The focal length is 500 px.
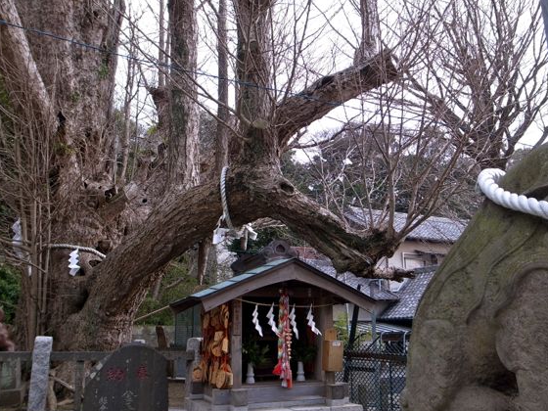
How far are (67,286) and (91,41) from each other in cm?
481

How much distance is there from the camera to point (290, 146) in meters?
8.04

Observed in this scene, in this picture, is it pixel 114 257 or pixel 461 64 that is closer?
pixel 461 64

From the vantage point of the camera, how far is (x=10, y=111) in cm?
792

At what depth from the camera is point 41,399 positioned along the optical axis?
5425 mm

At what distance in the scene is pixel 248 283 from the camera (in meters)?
5.47

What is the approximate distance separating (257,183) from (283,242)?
54.2 inches

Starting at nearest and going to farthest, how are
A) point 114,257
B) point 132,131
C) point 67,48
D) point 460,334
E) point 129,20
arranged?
1. point 460,334
2. point 129,20
3. point 114,257
4. point 67,48
5. point 132,131

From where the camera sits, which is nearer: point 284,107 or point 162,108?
point 284,107

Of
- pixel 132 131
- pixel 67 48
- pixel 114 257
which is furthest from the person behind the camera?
pixel 132 131

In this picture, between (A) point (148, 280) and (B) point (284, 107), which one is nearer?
(B) point (284, 107)

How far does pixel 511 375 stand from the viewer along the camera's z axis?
218 cm

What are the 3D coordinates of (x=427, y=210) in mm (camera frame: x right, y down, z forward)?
(1731, 62, 5636)

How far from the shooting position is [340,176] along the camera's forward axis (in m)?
7.98

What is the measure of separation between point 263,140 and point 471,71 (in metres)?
2.43

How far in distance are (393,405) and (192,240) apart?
12.3 ft

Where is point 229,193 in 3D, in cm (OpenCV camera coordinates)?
(-55, -15, 614)

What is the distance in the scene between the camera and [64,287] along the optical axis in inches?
317

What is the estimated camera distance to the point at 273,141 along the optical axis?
19.4ft

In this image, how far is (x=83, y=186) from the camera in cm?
840

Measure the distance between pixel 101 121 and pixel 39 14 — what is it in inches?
89.5

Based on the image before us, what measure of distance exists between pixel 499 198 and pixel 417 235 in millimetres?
16076

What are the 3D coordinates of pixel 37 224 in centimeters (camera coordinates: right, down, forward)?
(-346, 28, 726)
